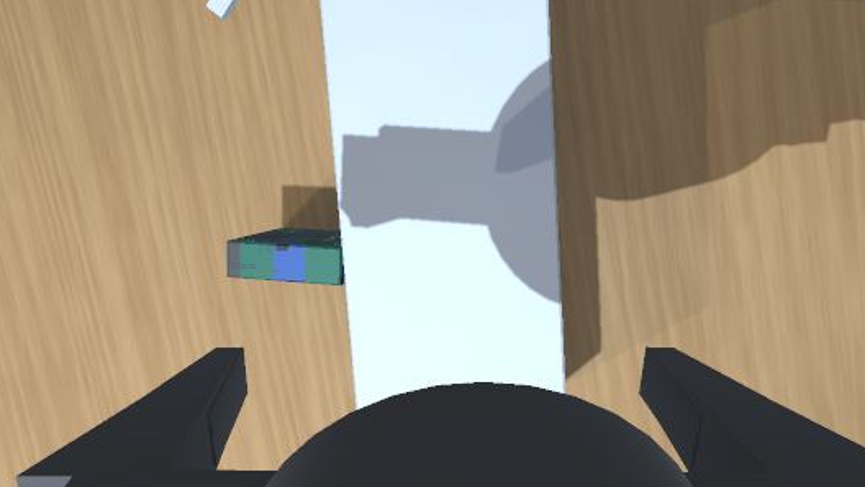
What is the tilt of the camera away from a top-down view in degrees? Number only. 10
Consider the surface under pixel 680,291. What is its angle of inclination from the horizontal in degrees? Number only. 0
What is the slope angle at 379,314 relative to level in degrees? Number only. 0
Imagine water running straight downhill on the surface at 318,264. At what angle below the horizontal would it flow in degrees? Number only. 0
